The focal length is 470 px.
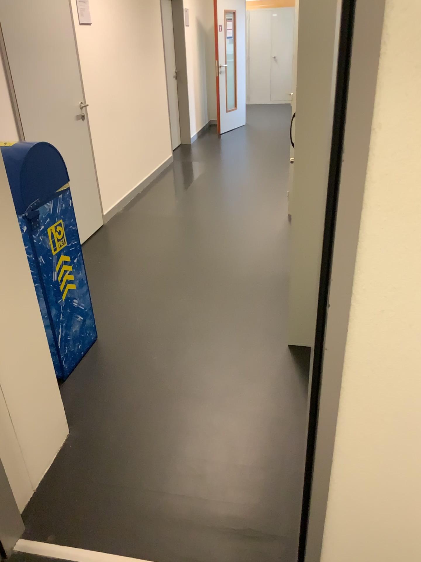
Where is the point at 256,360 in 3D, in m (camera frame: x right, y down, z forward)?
(0.24, 0.43, 2.33)

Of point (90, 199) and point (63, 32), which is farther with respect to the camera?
point (90, 199)

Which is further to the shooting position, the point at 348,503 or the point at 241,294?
the point at 241,294

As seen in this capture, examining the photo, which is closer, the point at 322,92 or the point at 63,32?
the point at 322,92

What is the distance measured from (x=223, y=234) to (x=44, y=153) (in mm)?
2024

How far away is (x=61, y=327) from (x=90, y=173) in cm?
190

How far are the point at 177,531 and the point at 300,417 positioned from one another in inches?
27.8

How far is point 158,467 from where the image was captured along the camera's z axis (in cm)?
176

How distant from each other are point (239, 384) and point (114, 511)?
2.65ft

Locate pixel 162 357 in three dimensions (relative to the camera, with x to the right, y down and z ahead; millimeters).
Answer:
(-244, 428, 2402)

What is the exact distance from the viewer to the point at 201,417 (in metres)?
2.01

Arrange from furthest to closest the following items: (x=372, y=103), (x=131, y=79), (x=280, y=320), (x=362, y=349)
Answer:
(x=131, y=79) > (x=280, y=320) > (x=362, y=349) > (x=372, y=103)

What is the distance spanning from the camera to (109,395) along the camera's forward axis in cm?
216

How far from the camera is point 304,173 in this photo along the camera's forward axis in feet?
7.31

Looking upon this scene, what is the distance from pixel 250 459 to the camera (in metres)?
1.79

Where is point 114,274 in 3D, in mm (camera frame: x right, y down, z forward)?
(-672, -3, 3271)

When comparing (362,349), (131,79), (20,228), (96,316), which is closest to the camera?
(362,349)

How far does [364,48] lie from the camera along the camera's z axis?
0.61 m

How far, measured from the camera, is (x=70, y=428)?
1969mm

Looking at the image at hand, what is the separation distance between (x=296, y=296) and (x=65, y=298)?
3.78ft

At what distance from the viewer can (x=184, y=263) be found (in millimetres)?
3379

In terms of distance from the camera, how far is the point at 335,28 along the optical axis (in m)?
0.82

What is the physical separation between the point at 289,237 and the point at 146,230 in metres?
1.69
